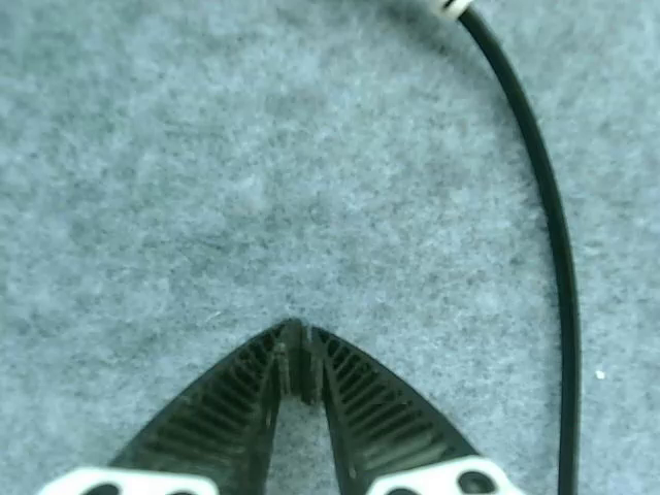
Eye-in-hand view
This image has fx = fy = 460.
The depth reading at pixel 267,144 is 10.9 cm.
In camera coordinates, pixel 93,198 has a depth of 10.9 cm.
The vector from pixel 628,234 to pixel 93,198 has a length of 13.0 cm.
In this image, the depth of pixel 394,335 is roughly 11.8 cm.
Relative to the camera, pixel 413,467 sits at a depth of 7.8 cm.
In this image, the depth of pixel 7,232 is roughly 10.9 cm.
